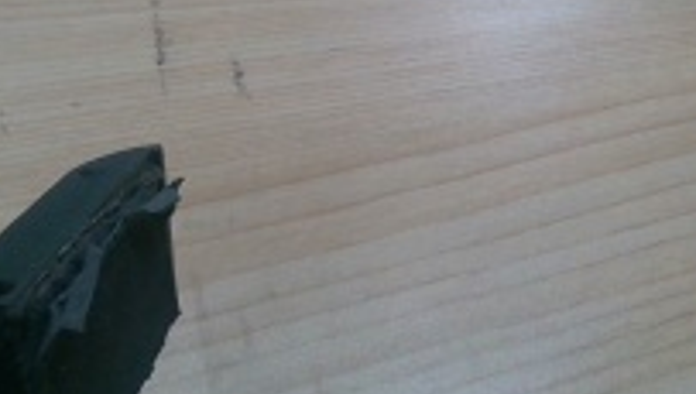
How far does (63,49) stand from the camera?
0.709 feet

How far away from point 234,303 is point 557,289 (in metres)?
0.076

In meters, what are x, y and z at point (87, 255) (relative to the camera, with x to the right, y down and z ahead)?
(-0.026, 0.006, 0.077)

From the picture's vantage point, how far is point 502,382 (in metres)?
0.164

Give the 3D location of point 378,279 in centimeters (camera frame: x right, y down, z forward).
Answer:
(0.7, 1.9, 17.7)

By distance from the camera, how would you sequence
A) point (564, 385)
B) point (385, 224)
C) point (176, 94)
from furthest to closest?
point (176, 94) > point (385, 224) > point (564, 385)

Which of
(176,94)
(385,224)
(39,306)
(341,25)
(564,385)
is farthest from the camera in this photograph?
(341,25)

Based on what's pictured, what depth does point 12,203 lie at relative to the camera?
0.184 metres

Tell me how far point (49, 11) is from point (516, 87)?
0.143 m

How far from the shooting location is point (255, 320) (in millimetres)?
169

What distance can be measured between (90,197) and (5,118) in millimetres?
133

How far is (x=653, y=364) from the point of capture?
16.7cm

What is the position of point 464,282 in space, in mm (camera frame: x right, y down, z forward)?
(28, 20, 177)

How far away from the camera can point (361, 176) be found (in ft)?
0.639

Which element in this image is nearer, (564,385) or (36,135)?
(564,385)

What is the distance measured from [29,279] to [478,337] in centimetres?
11.8

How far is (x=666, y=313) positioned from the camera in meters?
0.175

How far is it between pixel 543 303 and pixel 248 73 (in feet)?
0.340

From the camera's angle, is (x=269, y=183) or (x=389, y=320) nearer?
(x=389, y=320)

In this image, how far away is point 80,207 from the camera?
0.270 ft

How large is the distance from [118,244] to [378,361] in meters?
0.094

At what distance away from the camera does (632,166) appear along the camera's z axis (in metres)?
0.201
